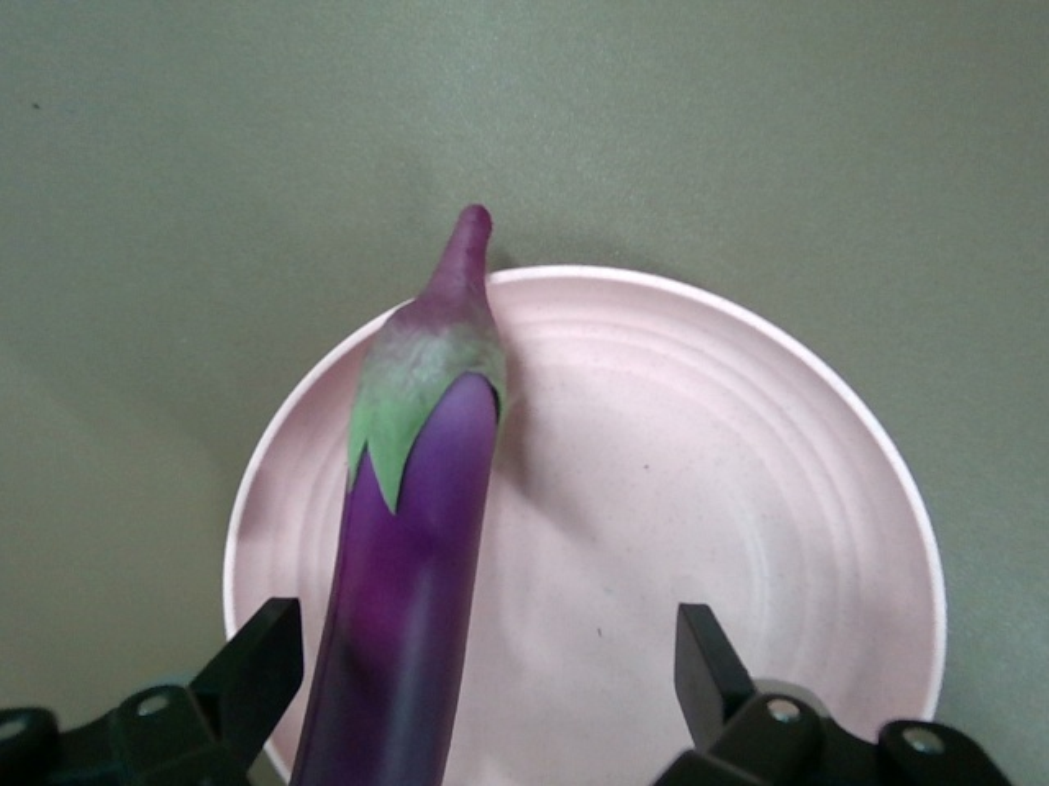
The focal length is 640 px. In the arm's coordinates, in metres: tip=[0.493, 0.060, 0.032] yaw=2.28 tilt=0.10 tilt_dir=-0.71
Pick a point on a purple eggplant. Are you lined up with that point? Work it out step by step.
Purple eggplant: pixel (428, 405)
Spot straight below the gripper: (507, 590)
Error right in the image ≈ -0.010 m
Error up in the image ≈ 0.063 m
Image right, in the arm's axes = (cos(yaw), sin(yaw)) = (cos(2.28), sin(2.28)) = (-0.651, 0.759)
Image up, in the arm's axes = (-sin(yaw), cos(yaw)) = (-0.759, -0.651)
Move = error right * image right + error up * image up = -0.010 * (-0.651, 0.759) + 0.063 * (-0.759, -0.651) = (-0.041, -0.049) m
Target = tip + move = (0.493, 0.060) + (-0.041, -0.049) = (0.452, 0.011) m
Length of the move = sqrt((-0.041)^2 + (-0.049)^2) = 0.064 m
Lined up (within 0.02 m)? 0.064 >= 0.02, so no
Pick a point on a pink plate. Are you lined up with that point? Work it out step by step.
Pink plate: pixel (685, 457)
Spot straight below the gripper: (507, 590)
Error right in the image ≈ 0.053 m
Error up in the image ≈ 0.042 m
Image right, in the arm's axes = (cos(yaw), sin(yaw)) = (cos(2.28), sin(2.28)) = (-0.651, 0.759)
Image up, in the arm's axes = (-sin(yaw), cos(yaw)) = (-0.759, -0.651)
Move = error right * image right + error up * image up = 0.053 * (-0.651, 0.759) + 0.042 * (-0.759, -0.651) = (-0.066, 0.013) m
Target = tip + move = (0.493, 0.060) + (-0.066, 0.013) = (0.427, 0.073) m
Length of the move = sqrt((-0.066)^2 + 0.013^2) = 0.067 m
Lined up (within 0.02 m)? 0.067 >= 0.02, so no
